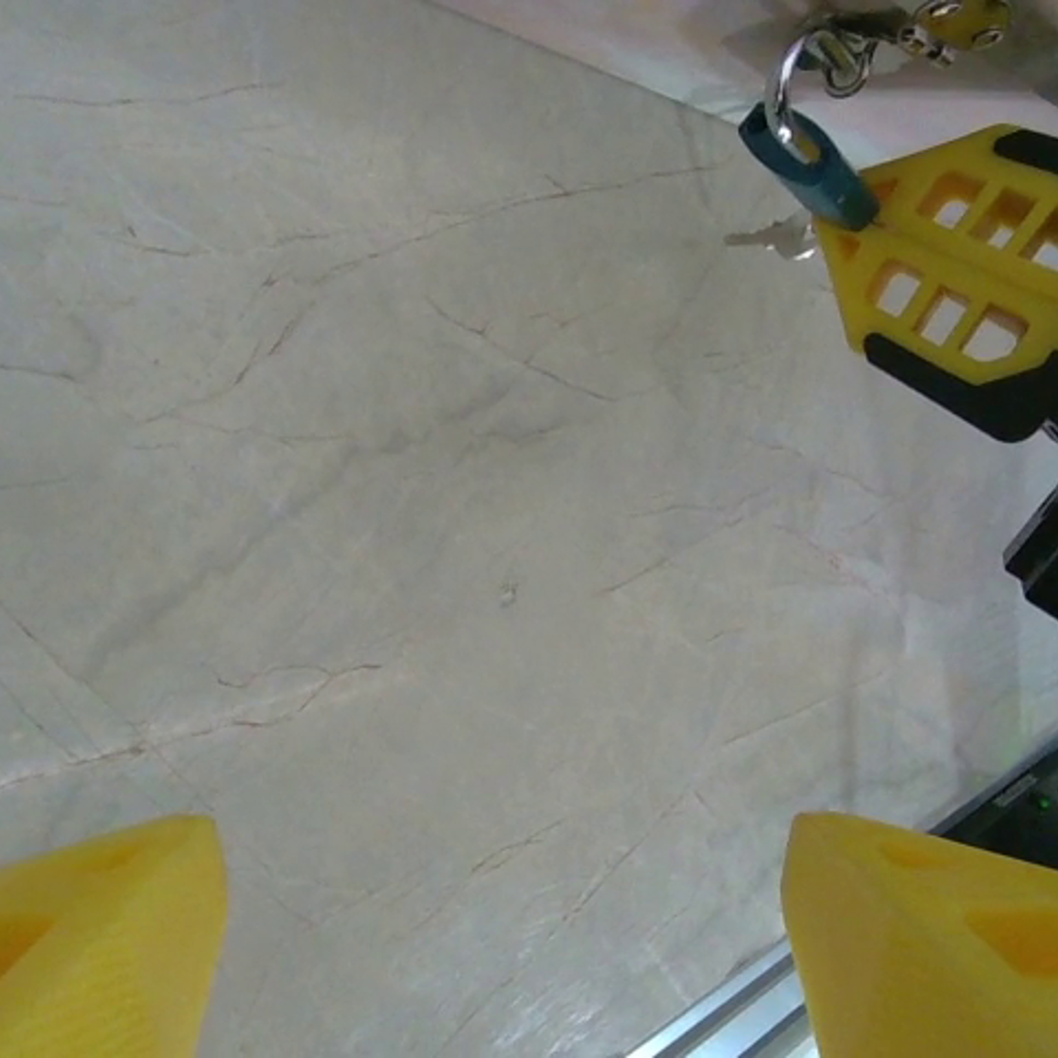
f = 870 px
How far back from the lens is the padlock @ (x=810, y=166)?
16.6 cm

How wide is the padlock @ (x=810, y=166) from the gripper's point of view?
1.2 cm

What's the camera's distance to the silver key?
25.1 cm

